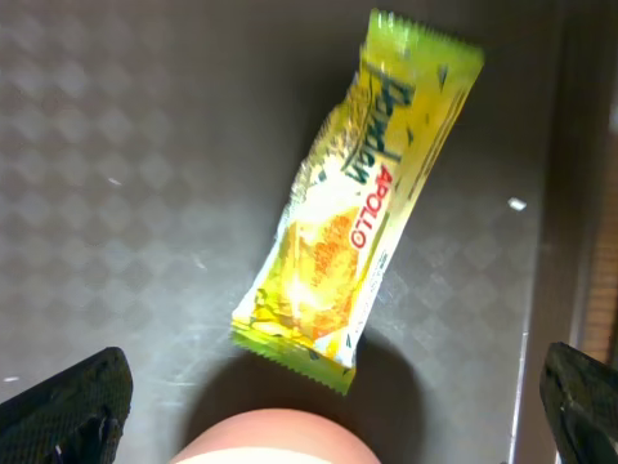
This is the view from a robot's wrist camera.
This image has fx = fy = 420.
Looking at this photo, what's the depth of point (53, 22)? Point (53, 22) sits about 16.9 cm away.
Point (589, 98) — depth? Depth: 15.1 cm.
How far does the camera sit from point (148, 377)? Roughly 18.3 cm from the viewpoint.
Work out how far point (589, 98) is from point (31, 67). I get 21.9 cm.
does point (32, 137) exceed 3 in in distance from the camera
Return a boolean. true
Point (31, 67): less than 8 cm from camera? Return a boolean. false
